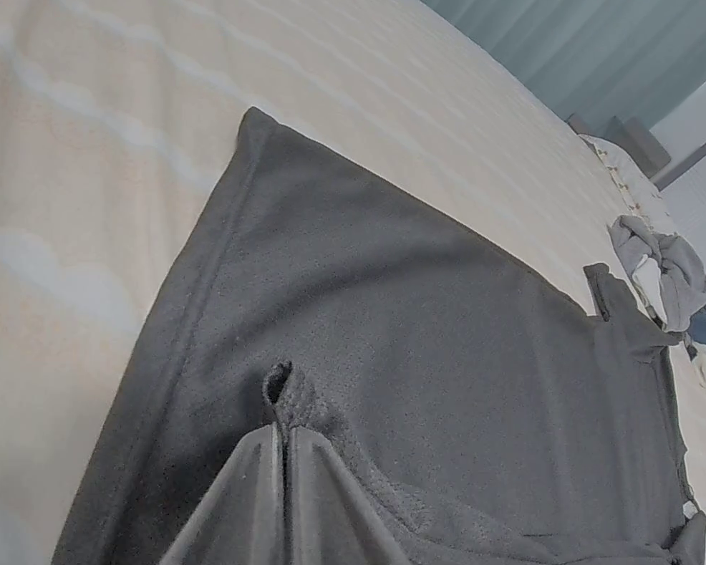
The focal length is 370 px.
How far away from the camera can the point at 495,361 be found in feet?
0.686

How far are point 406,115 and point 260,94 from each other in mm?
159

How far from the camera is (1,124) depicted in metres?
0.099

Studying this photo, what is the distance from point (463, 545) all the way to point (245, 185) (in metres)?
0.187

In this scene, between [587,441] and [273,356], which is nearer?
[273,356]

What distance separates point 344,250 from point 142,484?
0.127 meters

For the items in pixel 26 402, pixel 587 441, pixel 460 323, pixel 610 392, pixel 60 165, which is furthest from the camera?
pixel 610 392

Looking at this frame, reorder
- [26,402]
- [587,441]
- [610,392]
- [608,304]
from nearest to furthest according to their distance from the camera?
1. [26,402]
2. [587,441]
3. [610,392]
4. [608,304]

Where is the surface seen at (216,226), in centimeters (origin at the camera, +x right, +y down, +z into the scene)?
(-5.5, -2.2, 14.3)

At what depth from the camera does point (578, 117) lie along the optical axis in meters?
1.554

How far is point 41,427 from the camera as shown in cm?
7.7

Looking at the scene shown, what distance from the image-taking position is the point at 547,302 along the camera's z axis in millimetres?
288

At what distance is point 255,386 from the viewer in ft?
0.398

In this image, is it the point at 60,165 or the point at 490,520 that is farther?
the point at 490,520

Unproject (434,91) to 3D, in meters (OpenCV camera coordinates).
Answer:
(0.106, -0.227, 0.419)

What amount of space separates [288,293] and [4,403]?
105 mm

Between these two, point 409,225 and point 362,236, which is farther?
point 409,225

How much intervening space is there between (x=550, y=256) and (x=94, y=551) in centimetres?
40.0

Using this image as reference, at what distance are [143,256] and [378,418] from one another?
4.23 inches

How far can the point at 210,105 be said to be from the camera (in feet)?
0.585

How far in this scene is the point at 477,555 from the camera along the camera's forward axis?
14.7 cm

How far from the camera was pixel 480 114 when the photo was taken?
0.488 meters

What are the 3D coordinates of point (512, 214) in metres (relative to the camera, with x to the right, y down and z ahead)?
(0.154, -0.062, 0.347)
